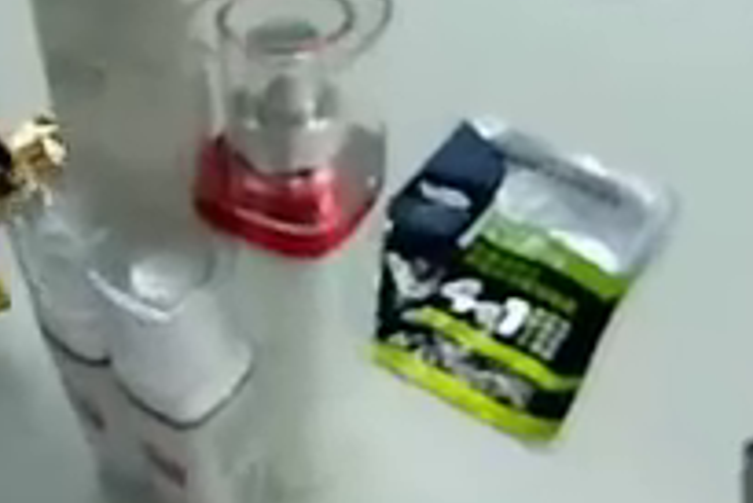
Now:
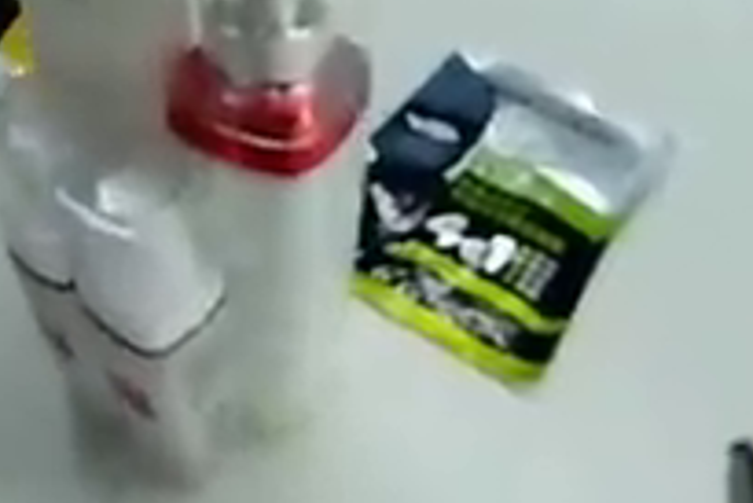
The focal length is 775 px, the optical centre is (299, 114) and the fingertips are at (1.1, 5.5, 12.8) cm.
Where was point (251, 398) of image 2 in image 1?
[276, 463]
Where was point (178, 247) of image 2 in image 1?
[208, 325]
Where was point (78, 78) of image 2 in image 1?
[106, 165]
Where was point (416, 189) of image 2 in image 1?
[431, 256]
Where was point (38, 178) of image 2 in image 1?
[71, 260]
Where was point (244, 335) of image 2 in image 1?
[270, 405]
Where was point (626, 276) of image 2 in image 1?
[638, 330]
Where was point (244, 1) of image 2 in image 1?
[265, 95]
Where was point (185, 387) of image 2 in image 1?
[215, 454]
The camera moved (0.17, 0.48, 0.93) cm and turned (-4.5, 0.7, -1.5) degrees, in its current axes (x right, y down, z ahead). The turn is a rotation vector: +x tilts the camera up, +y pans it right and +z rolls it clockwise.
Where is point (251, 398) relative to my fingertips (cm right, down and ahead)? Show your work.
In image 1: (276, 463)
Lens distortion: too large to triangulate
Depth by eye ~ 21.3 cm
Right of the camera ~ -1.4 cm
Down from the camera ~ 8.2 cm
From the fingertips = (right, down, depth) - fingertips = (-1.4, 8.2, 21.3) - (1.1, 5.5, 12.8) = (-2.5, 2.7, 8.5) cm
Between the fingers? no
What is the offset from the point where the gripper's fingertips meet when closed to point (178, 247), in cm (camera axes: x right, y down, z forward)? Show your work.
In image 1: (208, 325)
Lens distortion: too large to triangulate
Depth by eye ~ 15.7 cm
Right of the camera = (x - centre x) * depth / focal length = (178 - 299) * 15.7 / 775 = -2.5 cm
Down from the camera = (y - centre y) * depth / focal length = (247 - 114) * 15.7 / 775 = 2.7 cm
From the fingertips = (right, down, depth) - fingertips = (-2.5, 2.7, 15.7) - (1.1, 5.5, 12.8) = (-3.6, -2.8, 2.9) cm
Between the fingers? no
